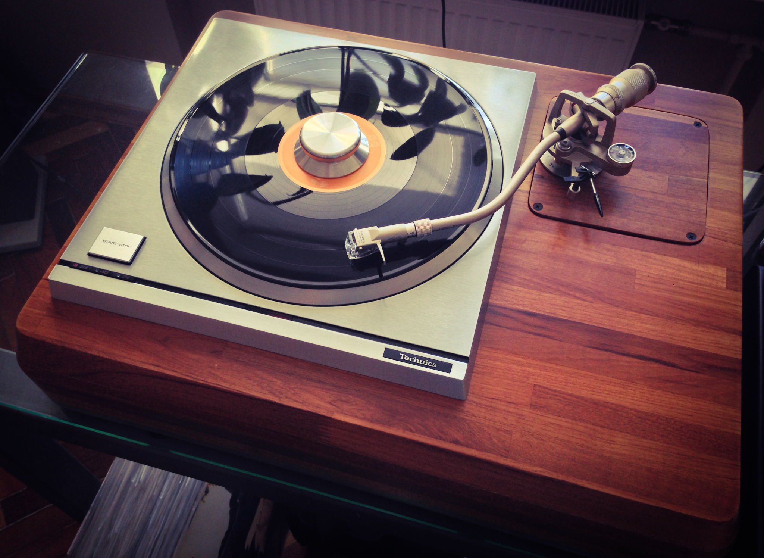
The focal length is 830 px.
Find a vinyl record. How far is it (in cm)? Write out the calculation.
Position in the image: (315, 212)
Opposite edges: (164, 200), (497, 150)
Apparent span = √((497 - 164)² + (200 - 150)²) = 337 px
Real span ≈ 30.3 cm
Depth = focal length × real span / apparent span = 830 × 30.3 / 337 = 74.6 cm
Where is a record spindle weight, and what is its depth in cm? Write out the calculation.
Position in the image: (331, 146)
Opposite edges: (294, 148), (368, 143)
Apparent span = √((368 - 294)² + (148 - 143)²) = 74 px
Real span ≈ 6.7 cm
Depth = focal length × real span / apparent span = 830 × 6.7 / 74 = 75.1 cm
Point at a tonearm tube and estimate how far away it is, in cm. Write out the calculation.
Position in the image: (555, 150)
Opposite edges: (351, 258), (656, 84)
Apparent span = √((656 - 351)² + (258 - 84)²) = 351 px
Real span ≈ 31.1 cm
Depth = focal length × real span / apparent span = 830 × 31.1 / 351 = 73.5 cm
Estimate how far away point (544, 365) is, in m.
0.690
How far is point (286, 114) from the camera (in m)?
0.790
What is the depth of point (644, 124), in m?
0.822
